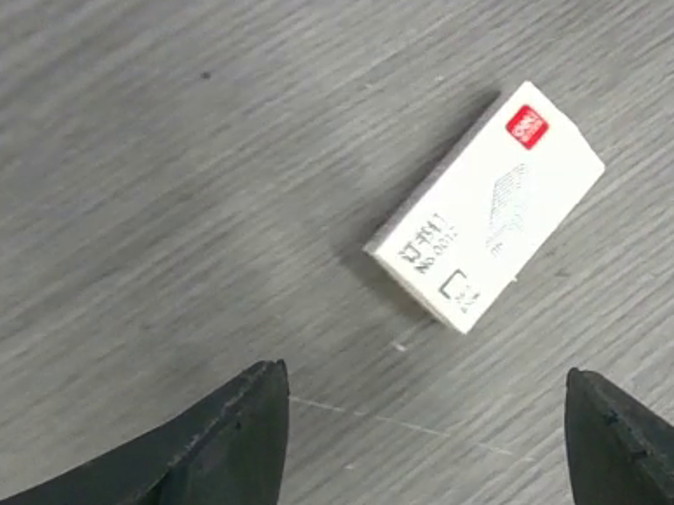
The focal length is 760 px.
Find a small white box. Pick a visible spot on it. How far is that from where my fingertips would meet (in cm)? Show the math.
Where the fingertips would meet: pixel (424, 382), depth ≈ 14.9 cm
Small white box: pixel (471, 227), depth ≈ 17.3 cm
Ahead = object depth - fingertip depth = 17.3 - 14.9 = 2.4 cm
Right of the fingertips ≈ 1.0 cm
Down from the fingertips ≈ -3.3 cm
Total distance = sqrt(ahead^2 + right^2 + down^2) = sqrt(2.4^2 + 1.0^2 + (-3.3)^2) = 4.2 cm
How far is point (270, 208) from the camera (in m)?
0.176
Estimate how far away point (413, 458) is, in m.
0.196
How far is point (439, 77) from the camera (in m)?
0.185
